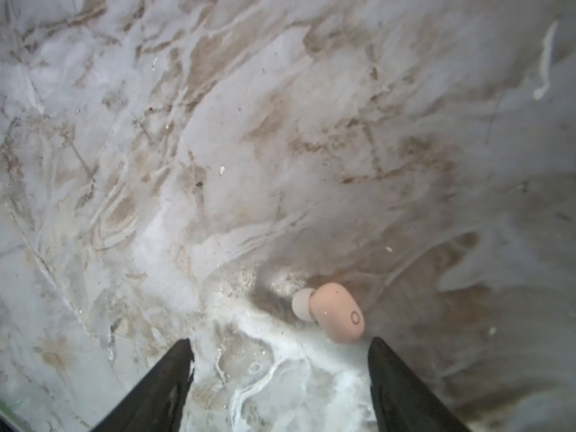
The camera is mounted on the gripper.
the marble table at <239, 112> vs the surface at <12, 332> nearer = marble table at <239, 112>
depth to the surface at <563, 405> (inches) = 3.1
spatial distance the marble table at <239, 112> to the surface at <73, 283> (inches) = 6.6
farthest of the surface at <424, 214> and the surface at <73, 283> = surface at <73, 283>
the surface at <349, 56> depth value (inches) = 3.3
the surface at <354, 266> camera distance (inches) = 3.8
